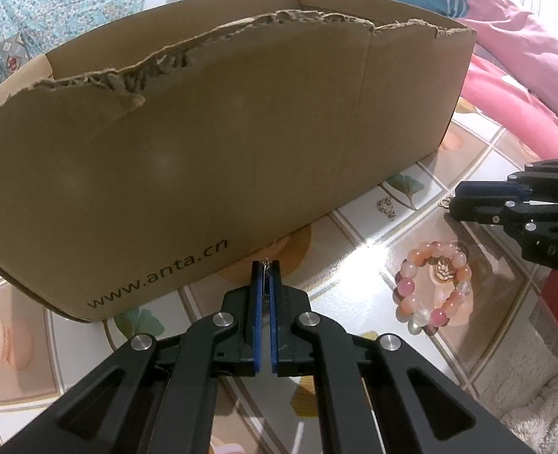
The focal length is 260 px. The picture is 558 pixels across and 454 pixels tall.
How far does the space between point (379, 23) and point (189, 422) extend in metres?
0.284

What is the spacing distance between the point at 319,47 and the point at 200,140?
0.046m

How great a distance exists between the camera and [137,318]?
114 mm

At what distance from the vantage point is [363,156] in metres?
0.128

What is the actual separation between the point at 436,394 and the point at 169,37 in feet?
1.016

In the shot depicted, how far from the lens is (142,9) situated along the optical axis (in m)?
1.132

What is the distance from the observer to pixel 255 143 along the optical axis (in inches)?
3.21

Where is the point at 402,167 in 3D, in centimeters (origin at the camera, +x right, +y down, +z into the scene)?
(9.1, -4.2, 17.3)

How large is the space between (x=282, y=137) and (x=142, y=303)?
4.14 inches

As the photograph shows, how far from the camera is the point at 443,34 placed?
88 millimetres

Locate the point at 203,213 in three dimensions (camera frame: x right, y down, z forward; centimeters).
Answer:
(-2.8, -0.5, 9.4)

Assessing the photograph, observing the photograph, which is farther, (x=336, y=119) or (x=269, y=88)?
(x=336, y=119)

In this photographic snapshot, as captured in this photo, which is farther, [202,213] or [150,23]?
[150,23]

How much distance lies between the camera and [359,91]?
89 millimetres

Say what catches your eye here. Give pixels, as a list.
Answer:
- thin silver earring hook [265,262]

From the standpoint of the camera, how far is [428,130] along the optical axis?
0.512ft

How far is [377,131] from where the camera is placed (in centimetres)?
11.8

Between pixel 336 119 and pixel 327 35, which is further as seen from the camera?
pixel 336 119
